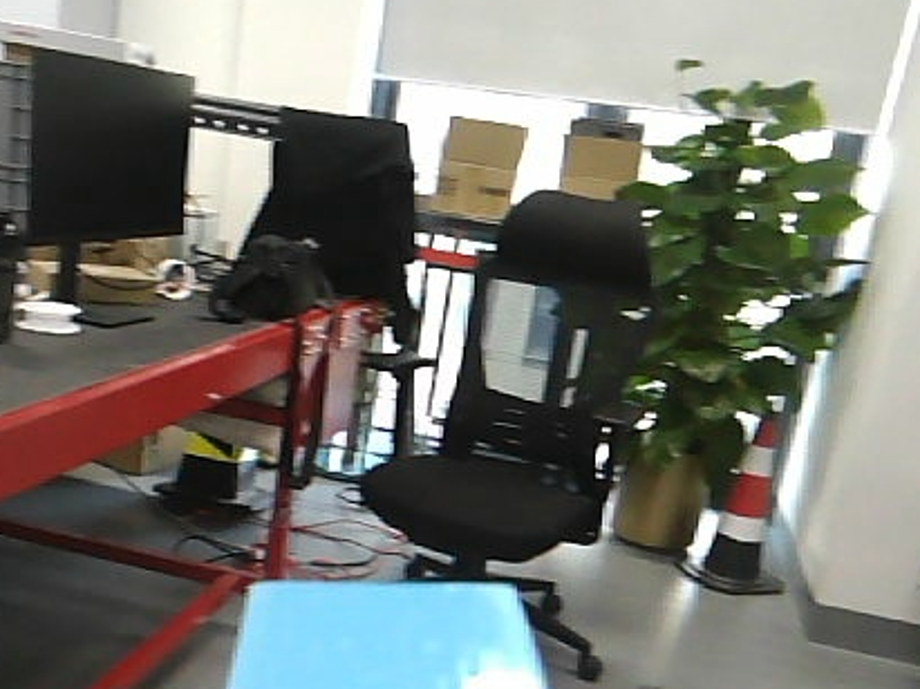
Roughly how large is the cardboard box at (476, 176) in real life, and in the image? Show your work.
True size ≈ 26.8 cm
Edge pixels: (467, 216), (490, 122)
Apparent size = √((490 - 467)² + (216 - 122)²) = 97 px
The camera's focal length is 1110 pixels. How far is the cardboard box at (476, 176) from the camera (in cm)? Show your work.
Distance from the camera = focal length · true size / apparent size = 1110 · 26.8 / 97 = 306.7 cm
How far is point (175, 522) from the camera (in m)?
3.020
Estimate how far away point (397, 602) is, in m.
0.104
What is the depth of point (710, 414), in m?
2.948
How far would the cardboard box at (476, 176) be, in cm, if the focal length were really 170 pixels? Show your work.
Distance from the camera = focal length · true size / apparent size = 170 · 26.8 / 97 = 47.0 cm
